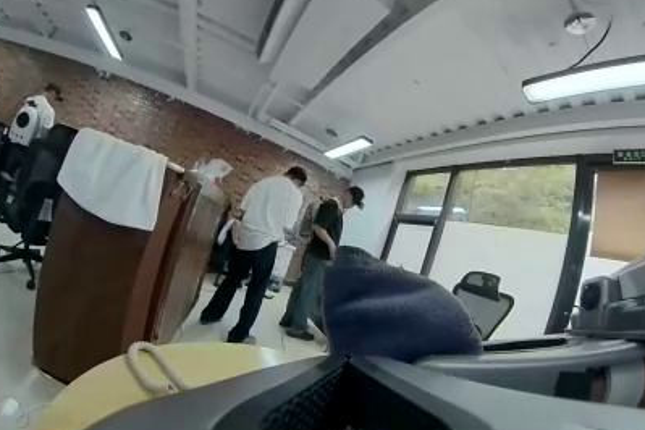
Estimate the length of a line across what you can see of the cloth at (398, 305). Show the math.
Actual size ≈ 7.7 cm
Opposite edges: (324, 299), (467, 312)
Size in pixels = √((467 − 324)² + (312 − 299)²) = 144 px
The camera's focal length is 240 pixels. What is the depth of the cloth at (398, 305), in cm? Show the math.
Depth = focal length × actual size / size in pixels = 240 × 7.7 / 144 = 12.8 cm
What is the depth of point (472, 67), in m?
1.748
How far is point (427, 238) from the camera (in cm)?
323.7
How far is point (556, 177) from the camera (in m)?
2.004
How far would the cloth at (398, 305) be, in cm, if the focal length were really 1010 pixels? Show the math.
Depth = focal length × actual size / size in pixels = 1010 × 7.7 / 144 = 54.0 cm
